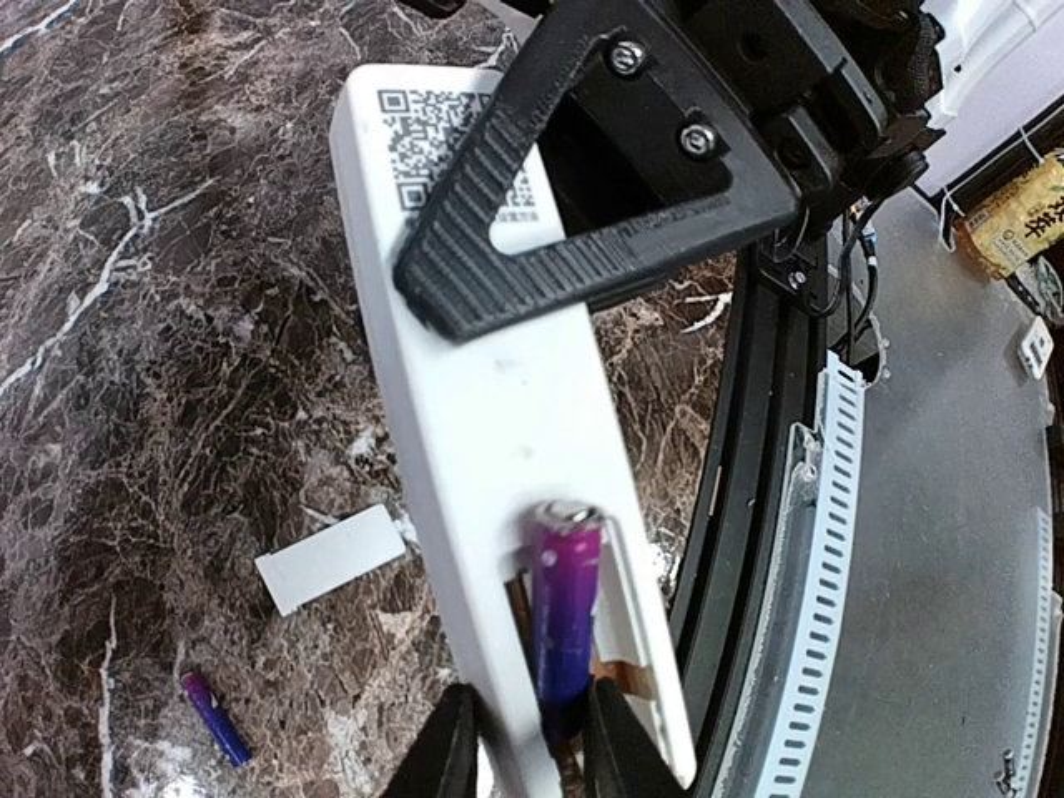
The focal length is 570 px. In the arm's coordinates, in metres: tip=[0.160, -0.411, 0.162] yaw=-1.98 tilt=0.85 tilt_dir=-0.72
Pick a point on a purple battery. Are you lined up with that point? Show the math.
Purple battery: pixel (567, 527)
Spot straight below the gripper: (531, 703)
Gap right in the picture: about -0.003 m
Gap up in the picture: about 0.029 m
Picture right, in the arm's axes = (cos(yaw), sin(yaw)) = (cos(-1.98), sin(-1.98)) = (-0.398, -0.917)
Picture up, in the arm's axes = (-sin(yaw), cos(yaw)) = (0.917, -0.398)
Move = gap right * picture right + gap up * picture up = -0.003 * (-0.398, -0.917) + 0.029 * (0.917, -0.398) = (0.028, -0.009) m
Target = tip + move = (0.160, -0.411) + (0.028, -0.009) = (0.188, -0.420) m
Length of the move = sqrt(0.028^2 + (-0.009)^2) = 0.029 m
Lined up (within 0.02 m)? 0.029 >= 0.02, so no
